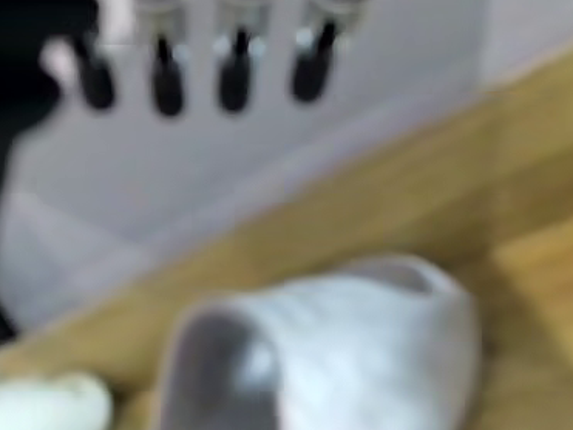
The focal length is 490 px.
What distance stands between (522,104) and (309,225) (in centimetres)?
11.2

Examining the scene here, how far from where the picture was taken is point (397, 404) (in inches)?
6.49

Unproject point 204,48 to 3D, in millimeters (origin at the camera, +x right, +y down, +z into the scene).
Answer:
(-58, -118, 335)

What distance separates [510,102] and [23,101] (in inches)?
8.82

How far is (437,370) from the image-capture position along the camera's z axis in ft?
0.590

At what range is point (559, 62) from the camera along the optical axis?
0.229m

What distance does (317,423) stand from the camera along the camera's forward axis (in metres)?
0.145

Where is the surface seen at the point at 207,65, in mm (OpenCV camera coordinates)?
(-56, -107, 340)

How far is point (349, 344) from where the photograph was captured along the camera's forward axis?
0.168 meters

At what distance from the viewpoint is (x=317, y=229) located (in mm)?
268

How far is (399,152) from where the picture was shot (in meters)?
0.249

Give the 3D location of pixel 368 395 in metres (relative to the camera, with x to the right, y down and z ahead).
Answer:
(0.024, 0.056, 0.160)

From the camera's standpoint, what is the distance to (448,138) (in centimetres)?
24.4

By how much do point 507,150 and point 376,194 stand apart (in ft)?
0.198

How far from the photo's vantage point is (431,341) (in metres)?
0.185
